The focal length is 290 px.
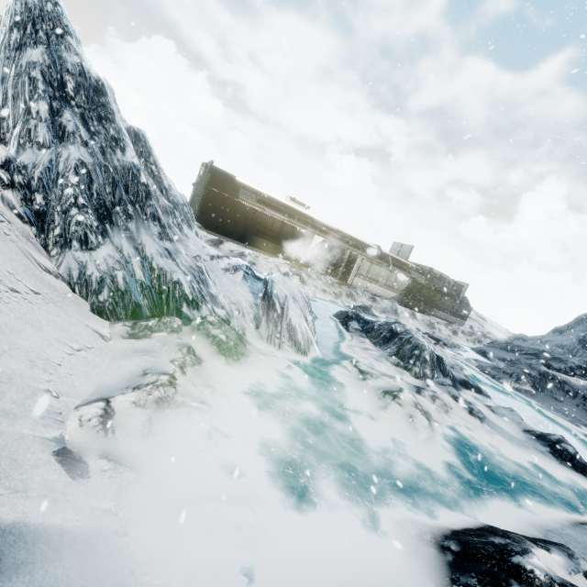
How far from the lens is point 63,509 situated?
208 cm

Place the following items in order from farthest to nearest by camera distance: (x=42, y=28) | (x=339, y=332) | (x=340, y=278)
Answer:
(x=340, y=278) > (x=339, y=332) > (x=42, y=28)

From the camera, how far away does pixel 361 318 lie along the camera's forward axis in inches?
504

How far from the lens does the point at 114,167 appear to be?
5.99 meters

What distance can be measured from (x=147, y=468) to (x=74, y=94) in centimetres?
717

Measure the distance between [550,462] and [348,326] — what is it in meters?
6.99

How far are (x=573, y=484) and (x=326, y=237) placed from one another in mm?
20814

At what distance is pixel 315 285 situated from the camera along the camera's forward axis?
19.3 metres

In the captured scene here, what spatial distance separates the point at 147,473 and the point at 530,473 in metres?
7.34

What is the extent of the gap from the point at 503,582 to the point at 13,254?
669 cm

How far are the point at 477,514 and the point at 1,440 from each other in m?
5.53

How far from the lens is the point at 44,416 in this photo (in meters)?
2.61

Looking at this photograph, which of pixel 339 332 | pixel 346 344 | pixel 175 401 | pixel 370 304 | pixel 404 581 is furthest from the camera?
pixel 370 304

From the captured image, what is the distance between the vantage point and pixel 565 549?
3277mm

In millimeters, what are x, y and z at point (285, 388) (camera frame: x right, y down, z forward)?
(-143, 1738, 5375)

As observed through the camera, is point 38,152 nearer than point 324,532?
No

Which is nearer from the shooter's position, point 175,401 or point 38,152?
point 175,401

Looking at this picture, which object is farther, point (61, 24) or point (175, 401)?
point (61, 24)

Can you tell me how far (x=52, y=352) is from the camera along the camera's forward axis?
3334 millimetres

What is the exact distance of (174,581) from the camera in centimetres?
208

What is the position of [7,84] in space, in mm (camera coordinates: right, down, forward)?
(-5476, -3999, 5625)

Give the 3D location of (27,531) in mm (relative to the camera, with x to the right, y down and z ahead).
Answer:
(-1671, 1493, 1841)

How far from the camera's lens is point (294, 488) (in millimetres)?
3404
